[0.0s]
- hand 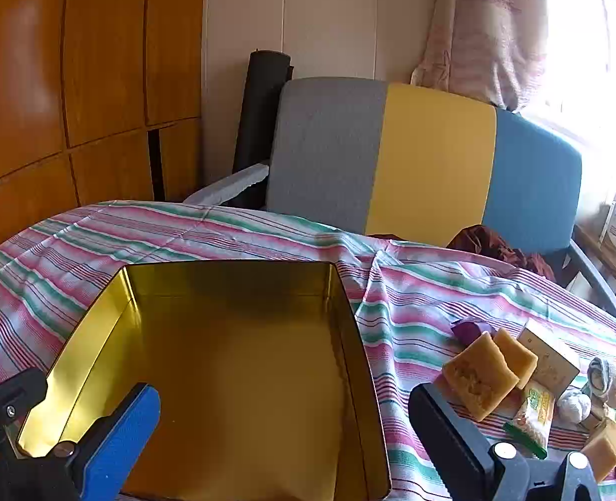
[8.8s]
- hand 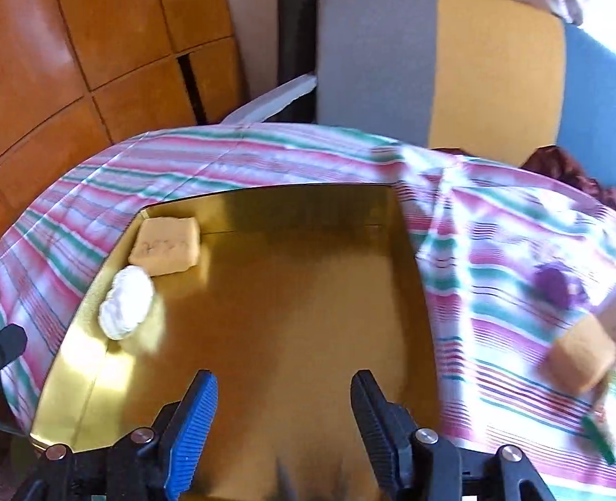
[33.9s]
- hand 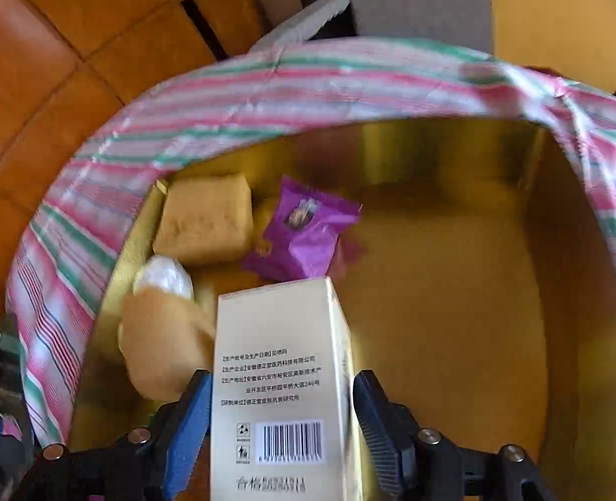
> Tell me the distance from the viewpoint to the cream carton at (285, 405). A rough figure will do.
9 centimeters
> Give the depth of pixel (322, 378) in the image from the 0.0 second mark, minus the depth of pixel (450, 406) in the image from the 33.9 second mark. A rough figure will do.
16 centimeters
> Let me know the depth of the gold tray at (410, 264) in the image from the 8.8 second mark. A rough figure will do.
23 centimeters
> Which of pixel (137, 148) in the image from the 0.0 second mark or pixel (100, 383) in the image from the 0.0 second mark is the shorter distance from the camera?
pixel (100, 383) in the image from the 0.0 second mark
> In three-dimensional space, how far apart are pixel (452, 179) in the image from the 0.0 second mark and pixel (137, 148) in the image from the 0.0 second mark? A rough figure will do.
114 centimeters
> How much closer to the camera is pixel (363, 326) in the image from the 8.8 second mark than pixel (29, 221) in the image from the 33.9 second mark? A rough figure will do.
29 centimeters
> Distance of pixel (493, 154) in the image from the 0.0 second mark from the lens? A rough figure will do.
83 centimeters
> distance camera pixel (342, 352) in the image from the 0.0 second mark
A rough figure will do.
31 centimeters
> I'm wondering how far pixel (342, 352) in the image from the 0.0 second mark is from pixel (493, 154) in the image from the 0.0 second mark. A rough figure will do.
88 centimeters
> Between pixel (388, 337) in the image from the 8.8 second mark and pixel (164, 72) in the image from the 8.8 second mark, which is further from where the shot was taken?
pixel (164, 72) in the image from the 8.8 second mark
